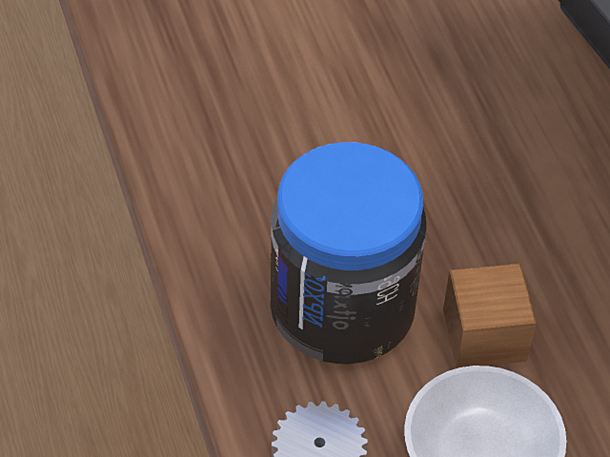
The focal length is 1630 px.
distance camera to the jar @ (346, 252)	0.75 m
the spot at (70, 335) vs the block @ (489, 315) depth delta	0.76 m
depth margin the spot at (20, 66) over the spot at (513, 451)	0.98 m
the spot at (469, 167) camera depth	0.90 m
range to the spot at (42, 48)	1.79 m
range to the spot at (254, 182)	0.89 m
